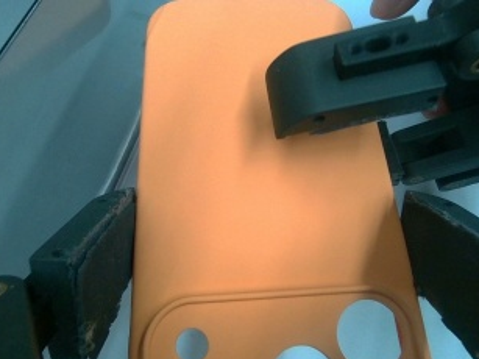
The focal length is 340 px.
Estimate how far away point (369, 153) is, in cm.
9.1
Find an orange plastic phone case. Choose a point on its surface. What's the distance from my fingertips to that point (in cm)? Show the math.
Where the fingertips would meet: at (267, 209), depth ≈ 11.4 cm
Orange plastic phone case: at (269, 239), depth ≈ 8.2 cm
Ahead = object depth − fingertip depth = 8.2 − 11.4 = -3.2 cm
Right of the fingertips ≈ -0.2 cm
Down from the fingertips ≈ 0.5 cm
Distance = √(ahead² + right² + down²) = √((-3.2)² + (-0.2)² + 0.5²) = 3.2 cm
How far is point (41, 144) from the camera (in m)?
0.17
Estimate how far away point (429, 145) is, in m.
0.12
